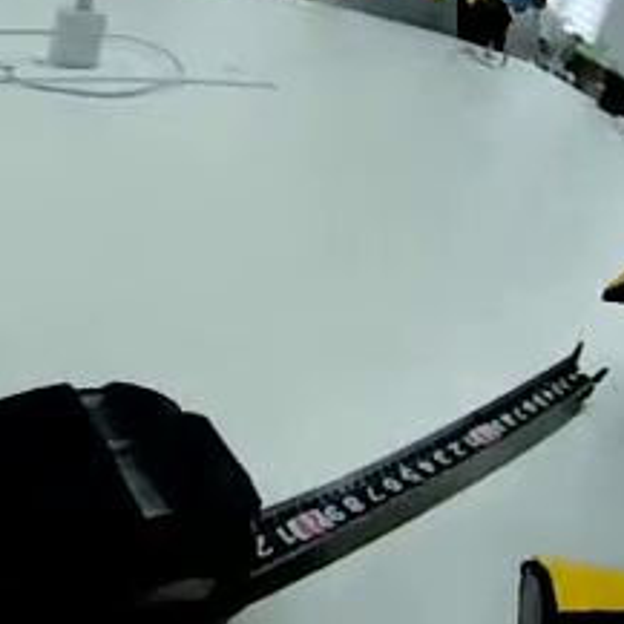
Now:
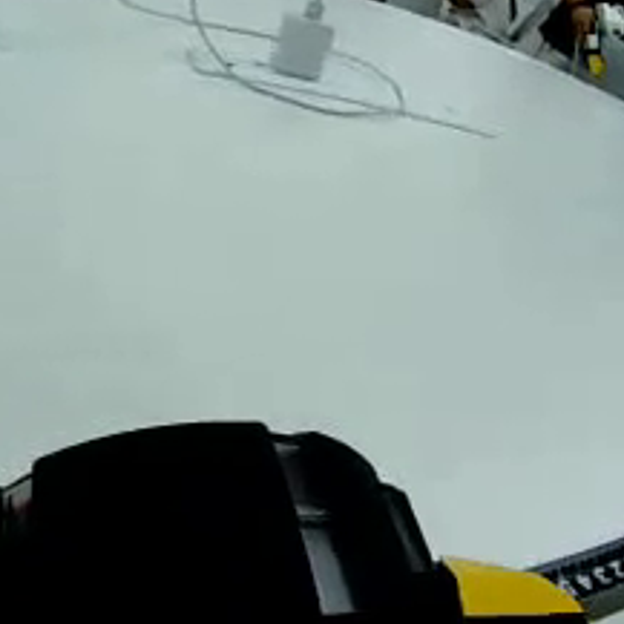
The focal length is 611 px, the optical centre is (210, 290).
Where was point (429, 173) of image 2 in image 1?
[215, 134]
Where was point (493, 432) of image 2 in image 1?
[310, 356]
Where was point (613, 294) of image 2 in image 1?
[412, 210]
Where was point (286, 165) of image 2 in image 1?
[76, 154]
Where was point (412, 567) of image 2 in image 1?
[220, 470]
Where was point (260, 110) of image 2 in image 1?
[45, 106]
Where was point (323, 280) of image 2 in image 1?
[126, 254]
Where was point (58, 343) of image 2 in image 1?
out of view
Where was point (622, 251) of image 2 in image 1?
[417, 168]
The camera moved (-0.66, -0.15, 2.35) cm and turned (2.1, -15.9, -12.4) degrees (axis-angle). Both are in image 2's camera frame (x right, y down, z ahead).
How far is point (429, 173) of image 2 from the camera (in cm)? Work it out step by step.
Match in image 1: (215, 134)
Lens distortion: too large to triangulate
Depth ≈ 41.5 cm
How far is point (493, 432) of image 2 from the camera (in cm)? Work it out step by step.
Match in image 1: (310, 356)
Lens distortion: too large to triangulate
Depth ≈ 22.5 cm
